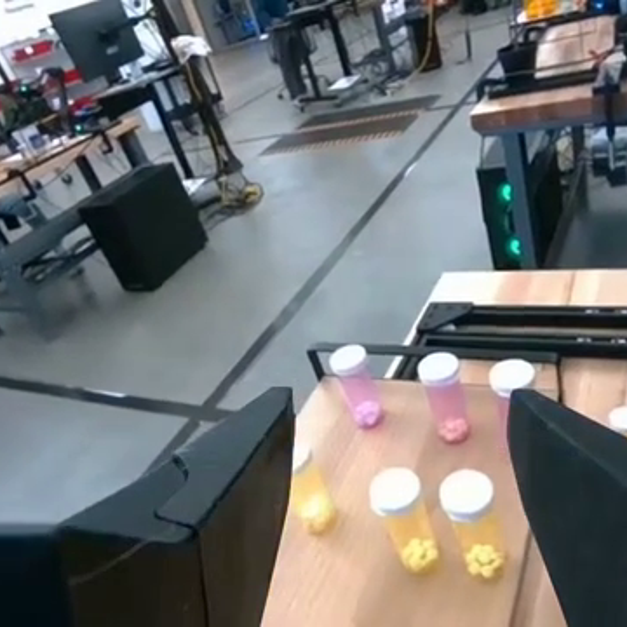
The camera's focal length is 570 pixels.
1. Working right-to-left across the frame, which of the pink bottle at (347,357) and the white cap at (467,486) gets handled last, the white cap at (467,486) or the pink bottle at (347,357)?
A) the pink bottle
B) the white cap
A)
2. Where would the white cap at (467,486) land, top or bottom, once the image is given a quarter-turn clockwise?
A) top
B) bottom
B)
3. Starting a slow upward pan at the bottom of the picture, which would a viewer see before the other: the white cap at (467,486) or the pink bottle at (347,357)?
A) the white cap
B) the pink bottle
A)
